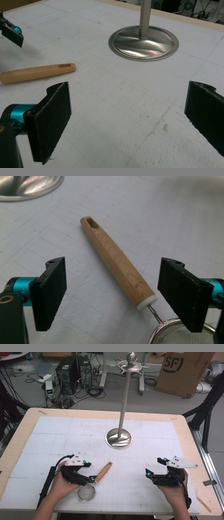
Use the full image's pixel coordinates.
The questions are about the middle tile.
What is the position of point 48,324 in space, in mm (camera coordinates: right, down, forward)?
(-31, 32, 71)

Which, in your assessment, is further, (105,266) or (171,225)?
(171,225)

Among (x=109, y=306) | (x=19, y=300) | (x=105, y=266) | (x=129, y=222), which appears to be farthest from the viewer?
(x=129, y=222)

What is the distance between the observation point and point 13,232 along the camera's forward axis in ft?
0.551

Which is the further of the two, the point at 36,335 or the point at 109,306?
the point at 109,306

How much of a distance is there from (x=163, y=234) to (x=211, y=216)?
0.100 m

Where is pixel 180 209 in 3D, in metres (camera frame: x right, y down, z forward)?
(0.106, -0.080, 0.248)

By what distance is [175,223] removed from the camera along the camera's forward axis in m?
0.225

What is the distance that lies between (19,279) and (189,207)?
0.266m

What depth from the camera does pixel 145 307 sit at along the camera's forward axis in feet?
0.423

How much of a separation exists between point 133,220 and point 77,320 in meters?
0.150

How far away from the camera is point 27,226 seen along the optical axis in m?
0.176

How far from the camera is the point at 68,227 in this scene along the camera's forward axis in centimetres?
18.6

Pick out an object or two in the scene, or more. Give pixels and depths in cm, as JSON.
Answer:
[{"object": "tapered wooden handle", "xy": [116, 261], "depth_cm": 14.6}]

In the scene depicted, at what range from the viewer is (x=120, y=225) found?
0.204m

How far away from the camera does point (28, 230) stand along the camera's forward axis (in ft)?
0.567

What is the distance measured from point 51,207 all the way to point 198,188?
0.272 metres

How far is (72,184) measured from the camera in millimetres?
245
